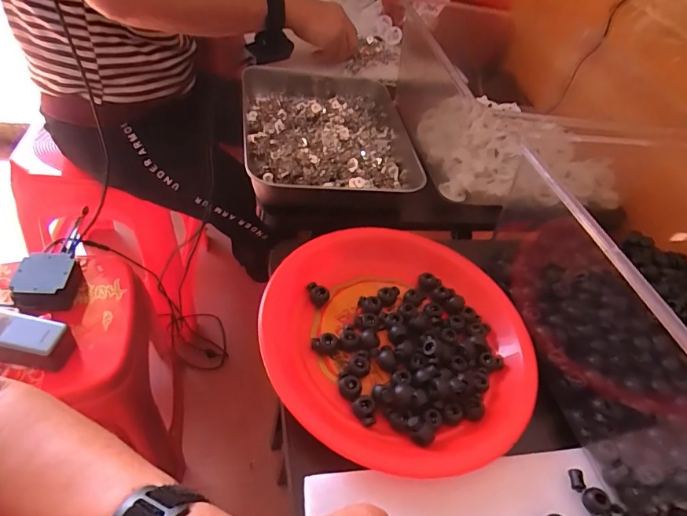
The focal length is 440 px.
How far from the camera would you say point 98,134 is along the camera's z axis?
27.93 inches

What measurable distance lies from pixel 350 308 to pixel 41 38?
64.4 cm

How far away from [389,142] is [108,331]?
51.1 cm

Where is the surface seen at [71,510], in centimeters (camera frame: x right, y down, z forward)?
(-15.2, 14.1, 24.4)

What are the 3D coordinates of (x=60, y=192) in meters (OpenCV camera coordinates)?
(-0.533, -0.124, 0.827)

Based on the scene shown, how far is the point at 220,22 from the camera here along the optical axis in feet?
1.901

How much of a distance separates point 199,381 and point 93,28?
81.5 cm

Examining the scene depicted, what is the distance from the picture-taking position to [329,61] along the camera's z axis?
0.726 m

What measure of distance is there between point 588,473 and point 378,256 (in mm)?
247

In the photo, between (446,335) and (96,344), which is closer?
(446,335)

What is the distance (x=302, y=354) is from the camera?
35.9 centimetres

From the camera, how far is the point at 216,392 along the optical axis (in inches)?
44.80

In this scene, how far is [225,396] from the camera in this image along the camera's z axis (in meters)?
1.138

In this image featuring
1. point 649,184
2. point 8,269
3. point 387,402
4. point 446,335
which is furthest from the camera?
point 8,269

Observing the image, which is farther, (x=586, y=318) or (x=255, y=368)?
(x=255, y=368)

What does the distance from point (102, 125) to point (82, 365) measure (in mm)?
376

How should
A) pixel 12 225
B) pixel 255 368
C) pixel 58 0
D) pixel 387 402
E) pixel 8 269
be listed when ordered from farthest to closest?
pixel 12 225, pixel 255 368, pixel 8 269, pixel 58 0, pixel 387 402

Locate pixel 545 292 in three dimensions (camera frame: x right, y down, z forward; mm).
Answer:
(188, 32, 408)

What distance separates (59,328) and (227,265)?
2.549ft

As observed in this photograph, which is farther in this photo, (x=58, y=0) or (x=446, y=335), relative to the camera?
(x=58, y=0)

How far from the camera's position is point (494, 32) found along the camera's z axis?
768mm

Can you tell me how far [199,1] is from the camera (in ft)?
1.729

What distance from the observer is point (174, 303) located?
1061 millimetres
